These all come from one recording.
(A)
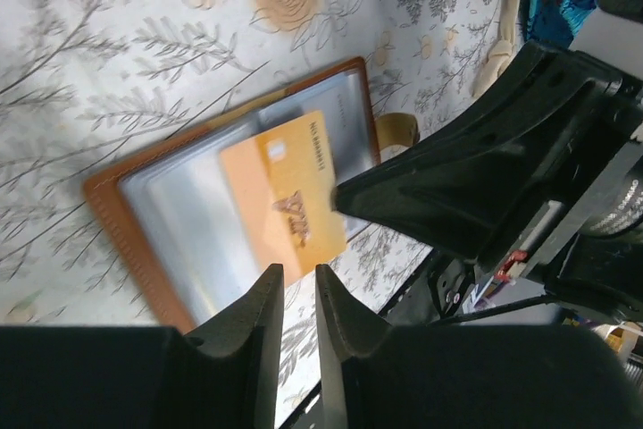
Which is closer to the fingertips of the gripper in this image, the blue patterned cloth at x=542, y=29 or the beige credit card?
the beige credit card

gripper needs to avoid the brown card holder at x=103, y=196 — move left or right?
right

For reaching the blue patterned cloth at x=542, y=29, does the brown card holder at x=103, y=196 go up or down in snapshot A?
up

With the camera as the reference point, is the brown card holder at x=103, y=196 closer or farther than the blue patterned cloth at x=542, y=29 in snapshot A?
closer

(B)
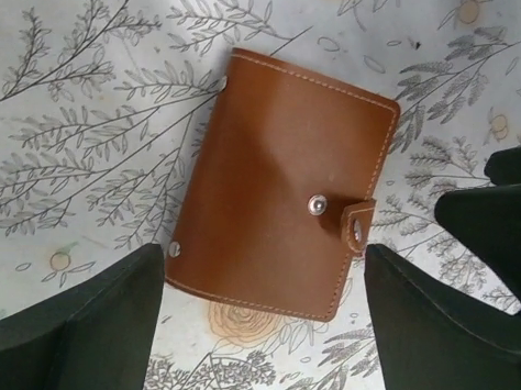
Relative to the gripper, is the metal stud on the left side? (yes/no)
no

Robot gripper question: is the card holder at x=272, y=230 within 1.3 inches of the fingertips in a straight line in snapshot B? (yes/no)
no

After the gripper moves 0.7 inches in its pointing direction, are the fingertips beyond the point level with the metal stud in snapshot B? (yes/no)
no

